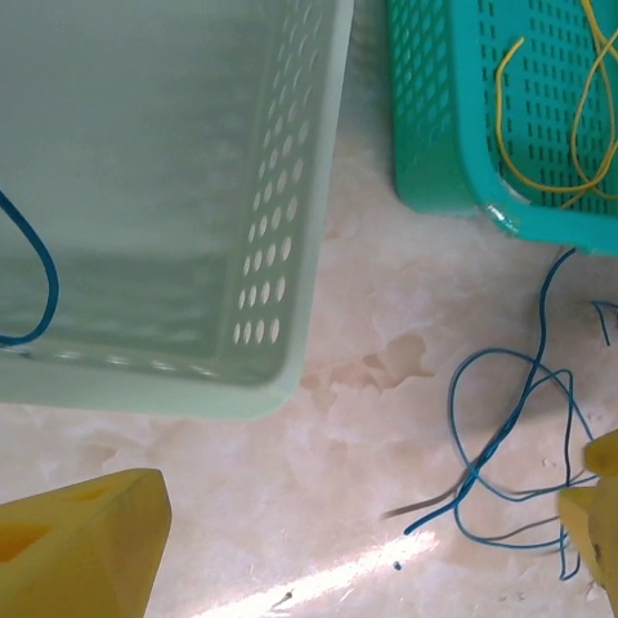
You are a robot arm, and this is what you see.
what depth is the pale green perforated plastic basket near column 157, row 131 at Roughly 22.5 centimeters from the viewpoint.
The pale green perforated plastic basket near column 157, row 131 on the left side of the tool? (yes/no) Yes.
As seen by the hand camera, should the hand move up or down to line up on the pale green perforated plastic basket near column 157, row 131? Shift up.
